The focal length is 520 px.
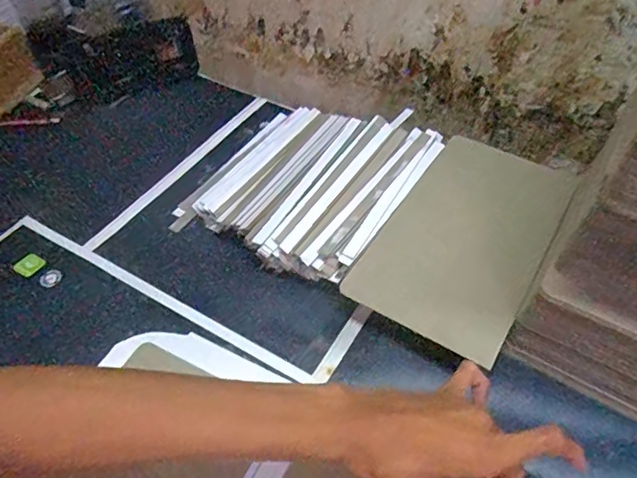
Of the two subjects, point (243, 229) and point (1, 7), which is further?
point (1, 7)

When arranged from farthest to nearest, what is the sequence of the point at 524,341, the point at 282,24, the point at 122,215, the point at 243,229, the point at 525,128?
the point at 282,24
the point at 525,128
the point at 122,215
the point at 243,229
the point at 524,341

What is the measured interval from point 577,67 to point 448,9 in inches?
6.17

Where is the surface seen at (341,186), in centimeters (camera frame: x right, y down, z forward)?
(2.4, -5.6, 55.1)

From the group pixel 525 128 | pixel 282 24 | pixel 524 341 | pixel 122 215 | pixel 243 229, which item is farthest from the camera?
pixel 282 24

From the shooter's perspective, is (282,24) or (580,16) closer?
(580,16)

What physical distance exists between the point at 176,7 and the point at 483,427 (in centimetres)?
69.1

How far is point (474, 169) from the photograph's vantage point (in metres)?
0.596

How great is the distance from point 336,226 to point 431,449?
240mm

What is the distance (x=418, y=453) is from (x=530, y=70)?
1.509 ft

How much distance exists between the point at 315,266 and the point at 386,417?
190 mm

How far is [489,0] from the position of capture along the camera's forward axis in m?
0.569

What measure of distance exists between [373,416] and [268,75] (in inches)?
23.09

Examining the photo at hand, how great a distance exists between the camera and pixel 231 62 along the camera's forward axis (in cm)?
80.4

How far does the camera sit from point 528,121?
0.642m

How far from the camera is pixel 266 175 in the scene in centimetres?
58.9

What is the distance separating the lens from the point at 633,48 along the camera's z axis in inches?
21.00

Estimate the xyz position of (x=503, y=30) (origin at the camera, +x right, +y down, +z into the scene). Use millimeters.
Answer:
(208, -234, 585)

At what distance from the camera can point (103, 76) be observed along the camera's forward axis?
69.5cm

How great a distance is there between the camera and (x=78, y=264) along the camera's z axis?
0.536 m

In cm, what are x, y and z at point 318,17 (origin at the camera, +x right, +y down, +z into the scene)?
(0.0, -29.2, 68.5)

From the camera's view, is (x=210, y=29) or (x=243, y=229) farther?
(x=210, y=29)

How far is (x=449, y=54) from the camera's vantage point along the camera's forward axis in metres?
0.637
